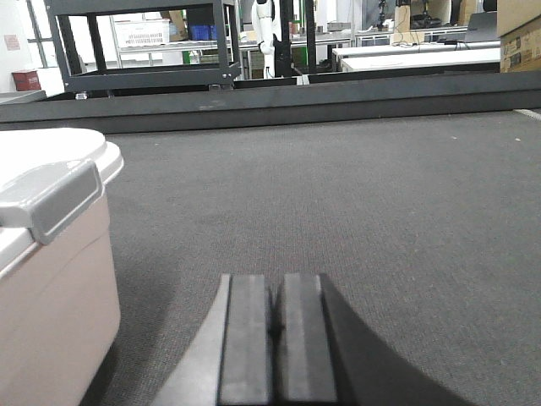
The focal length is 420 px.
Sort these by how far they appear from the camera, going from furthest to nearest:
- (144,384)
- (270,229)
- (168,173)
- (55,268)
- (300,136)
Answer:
(300,136) → (168,173) → (270,229) → (144,384) → (55,268)

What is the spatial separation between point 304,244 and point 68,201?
0.263 meters

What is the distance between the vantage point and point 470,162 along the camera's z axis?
0.615m

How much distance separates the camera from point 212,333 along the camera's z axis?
8.8 centimetres

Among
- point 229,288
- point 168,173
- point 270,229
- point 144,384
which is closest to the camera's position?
point 229,288

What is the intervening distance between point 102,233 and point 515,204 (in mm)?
434

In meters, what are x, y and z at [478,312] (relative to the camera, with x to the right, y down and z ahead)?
(0.154, 0.091, 0.312)

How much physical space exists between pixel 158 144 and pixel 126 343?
66.3 centimetres

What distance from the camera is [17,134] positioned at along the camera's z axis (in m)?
0.335

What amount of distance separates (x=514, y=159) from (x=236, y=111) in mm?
552

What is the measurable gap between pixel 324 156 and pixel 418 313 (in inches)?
16.70

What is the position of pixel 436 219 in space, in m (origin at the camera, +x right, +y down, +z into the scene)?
(0.183, 0.033, 0.461)

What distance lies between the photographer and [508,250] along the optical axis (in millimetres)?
390

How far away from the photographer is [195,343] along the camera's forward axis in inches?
3.37

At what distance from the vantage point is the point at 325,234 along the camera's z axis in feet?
1.467

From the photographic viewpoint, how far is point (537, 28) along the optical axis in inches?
35.81

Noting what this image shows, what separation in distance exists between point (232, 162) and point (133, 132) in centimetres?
38.4

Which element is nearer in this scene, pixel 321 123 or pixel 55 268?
pixel 55 268

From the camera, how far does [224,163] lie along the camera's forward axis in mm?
727

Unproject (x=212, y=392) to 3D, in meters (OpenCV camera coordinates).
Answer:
(-0.009, 0.034, 0.071)

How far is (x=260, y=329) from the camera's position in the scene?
0.088m

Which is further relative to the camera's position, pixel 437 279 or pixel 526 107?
pixel 526 107

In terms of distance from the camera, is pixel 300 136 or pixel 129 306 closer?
pixel 129 306
